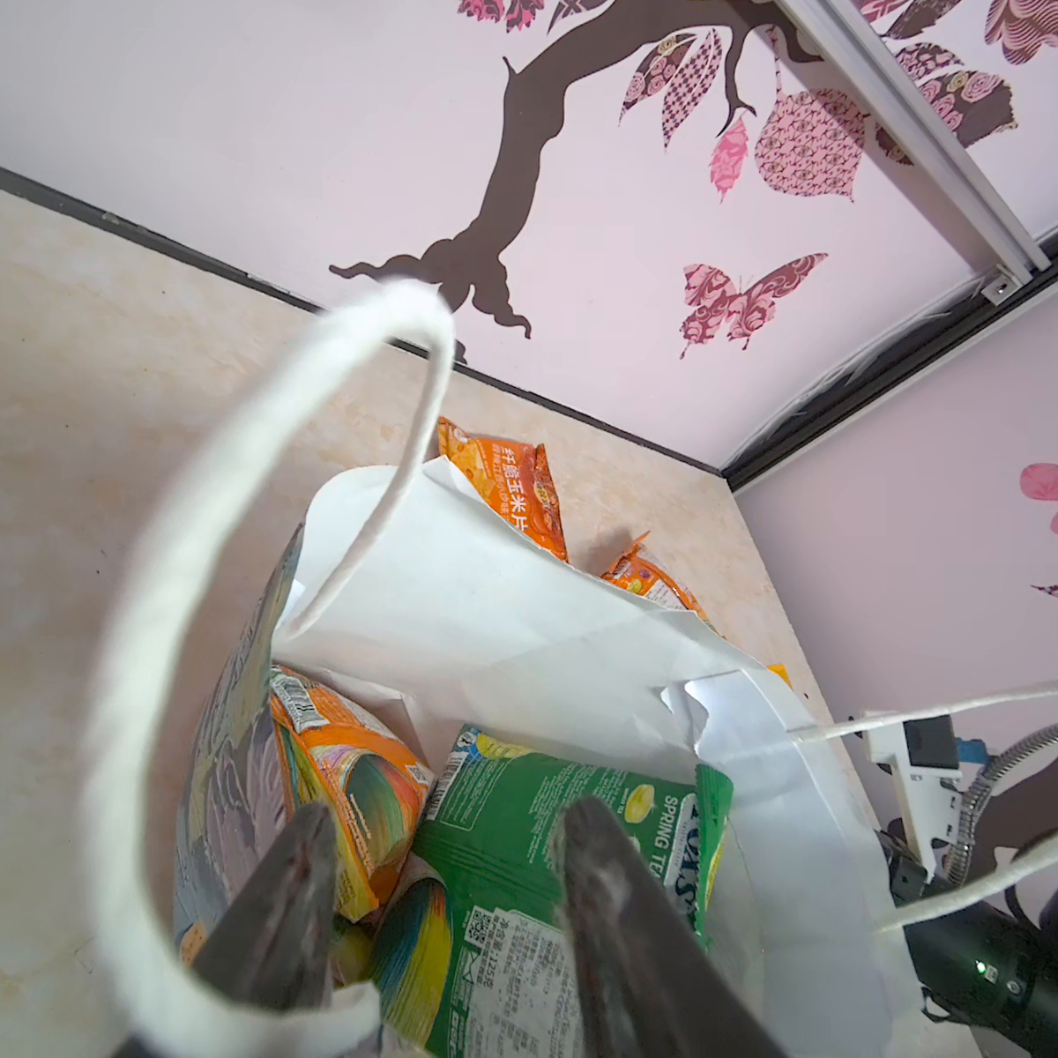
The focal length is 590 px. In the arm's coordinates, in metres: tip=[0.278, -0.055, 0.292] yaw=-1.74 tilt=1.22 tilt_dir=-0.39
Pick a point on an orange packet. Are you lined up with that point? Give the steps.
Orange packet: pixel (348, 780)
Going straight down, the gripper lands at: (138, 971)
Error right in the image ≈ 0.052 m
Error up in the image ≈ 0.059 m
Image right, in the arm's axes = (cos(yaw), sin(yaw)) = (cos(-1.74), sin(-1.74)) = (-0.168, -0.986)
Image up, in the arm's axes = (-sin(yaw), cos(yaw)) = (0.986, -0.168)
Move = error right · image right + error up · image up = 0.052 · (-0.168, -0.986) + 0.059 · (0.986, -0.168) = (0.049, -0.061) m
Target = tip + move = (0.278, -0.055) + (0.049, -0.061) = (0.327, -0.116) m
Distance to move = √(0.049² + (-0.061)²) = 0.078 m
Lined up (within 0.02 m)? 0.078 ≥ 0.02, so no
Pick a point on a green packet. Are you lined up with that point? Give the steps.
Green packet: pixel (542, 875)
Going straight down, the gripper lands at: (138, 971)
Error right in the image ≈ 0.119 m
Error up in the image ≈ 0.022 m
Image right, in the arm's axes = (cos(yaw), sin(yaw)) = (cos(-1.74), sin(-1.74)) = (-0.168, -0.986)
Image up, in the arm's axes = (-sin(yaw), cos(yaw)) = (0.986, -0.168)
Move = error right · image right + error up · image up = 0.119 · (-0.168, -0.986) + 0.022 · (0.986, -0.168) = (0.002, -0.121) m
Target = tip + move = (0.278, -0.055) + (0.002, -0.121) = (0.280, -0.176) m
Distance to move = √(0.002² + (-0.121)²) = 0.121 m
Lined up (within 0.02 m)? 0.121 ≥ 0.02, so no
